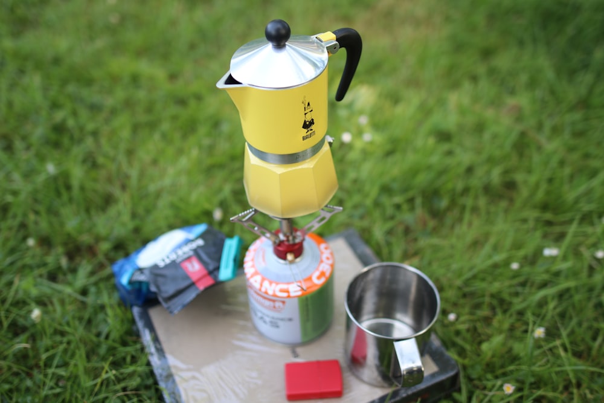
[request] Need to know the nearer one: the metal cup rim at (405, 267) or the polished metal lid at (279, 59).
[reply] Going with the polished metal lid.
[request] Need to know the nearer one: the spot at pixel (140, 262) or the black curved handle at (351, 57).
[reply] Going with the black curved handle at (351, 57).
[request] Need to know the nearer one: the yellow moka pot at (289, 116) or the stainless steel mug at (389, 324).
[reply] Going with the yellow moka pot.
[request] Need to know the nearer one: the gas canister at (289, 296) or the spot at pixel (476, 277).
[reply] Going with the gas canister at (289, 296).
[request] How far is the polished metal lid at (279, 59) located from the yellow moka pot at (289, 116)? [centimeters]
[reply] Around 5.0 centimeters, point to point.
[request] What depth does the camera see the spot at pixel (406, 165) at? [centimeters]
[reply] The depth is 108.9 centimeters.
